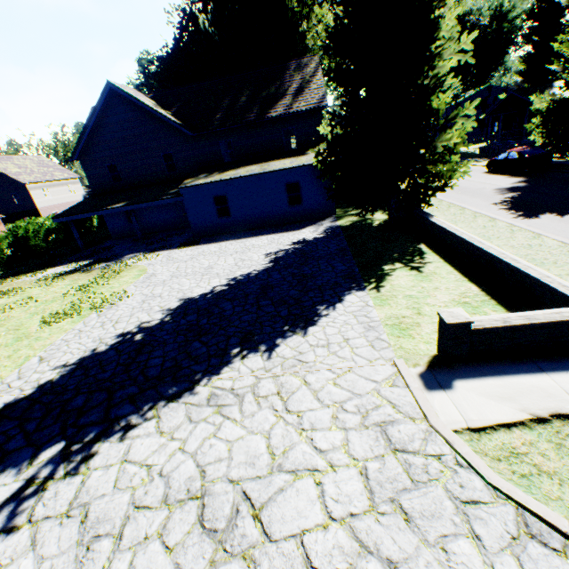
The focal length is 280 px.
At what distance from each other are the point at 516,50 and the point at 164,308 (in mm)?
57693

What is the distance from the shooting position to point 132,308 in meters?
10.5

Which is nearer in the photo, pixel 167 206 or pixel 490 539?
pixel 490 539

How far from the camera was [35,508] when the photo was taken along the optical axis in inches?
164

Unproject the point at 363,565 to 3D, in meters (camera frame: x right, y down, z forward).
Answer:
(0.83, 2.98, 3.02)

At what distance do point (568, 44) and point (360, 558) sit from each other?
31.7m

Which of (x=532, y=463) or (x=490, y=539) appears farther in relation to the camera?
(x=532, y=463)

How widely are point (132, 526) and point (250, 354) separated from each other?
3.60m

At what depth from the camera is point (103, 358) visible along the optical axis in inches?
304

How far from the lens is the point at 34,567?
11.5ft

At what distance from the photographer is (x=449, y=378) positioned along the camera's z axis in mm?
5012

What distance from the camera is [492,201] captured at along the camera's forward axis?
15586 millimetres

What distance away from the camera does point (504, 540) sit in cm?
302

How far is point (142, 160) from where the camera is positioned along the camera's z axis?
23422 mm

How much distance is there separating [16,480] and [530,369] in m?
8.77

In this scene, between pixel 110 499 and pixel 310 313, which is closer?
pixel 110 499

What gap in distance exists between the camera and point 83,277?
15.6 m

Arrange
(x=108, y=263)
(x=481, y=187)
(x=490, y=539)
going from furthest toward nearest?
1. (x=481, y=187)
2. (x=108, y=263)
3. (x=490, y=539)

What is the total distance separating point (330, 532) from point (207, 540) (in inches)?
59.0

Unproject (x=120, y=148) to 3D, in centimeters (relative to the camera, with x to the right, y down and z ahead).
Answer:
(-1334, -1110, 2314)

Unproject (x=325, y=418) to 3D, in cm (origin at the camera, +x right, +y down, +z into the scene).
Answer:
(69, 223, 474)

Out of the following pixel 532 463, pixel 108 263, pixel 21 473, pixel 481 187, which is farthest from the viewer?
pixel 481 187

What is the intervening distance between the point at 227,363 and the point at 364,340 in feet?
10.5
